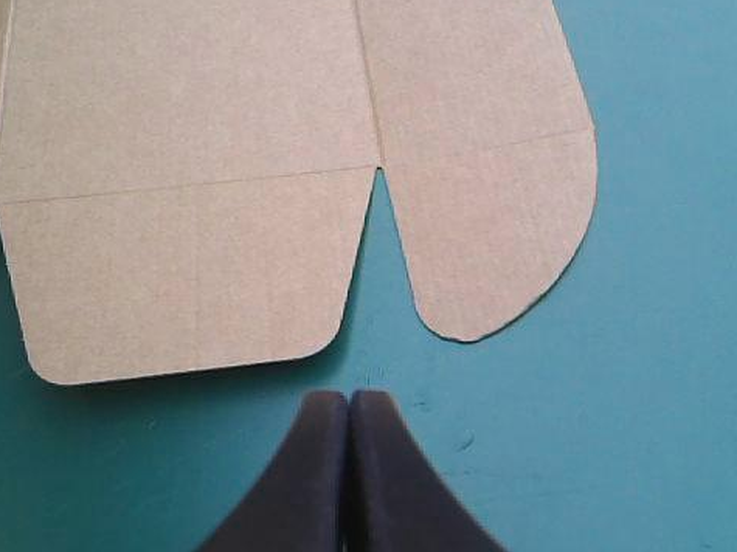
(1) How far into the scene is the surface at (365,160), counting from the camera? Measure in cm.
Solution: 36.6 centimetres
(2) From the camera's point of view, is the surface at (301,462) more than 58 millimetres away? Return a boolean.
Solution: true
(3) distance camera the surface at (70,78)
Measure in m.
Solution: 0.403 metres
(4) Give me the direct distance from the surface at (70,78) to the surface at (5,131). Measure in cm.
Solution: 4.4 centimetres
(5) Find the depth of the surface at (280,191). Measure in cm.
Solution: 36.0 centimetres
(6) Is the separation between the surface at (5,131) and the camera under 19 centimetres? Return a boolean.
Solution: false
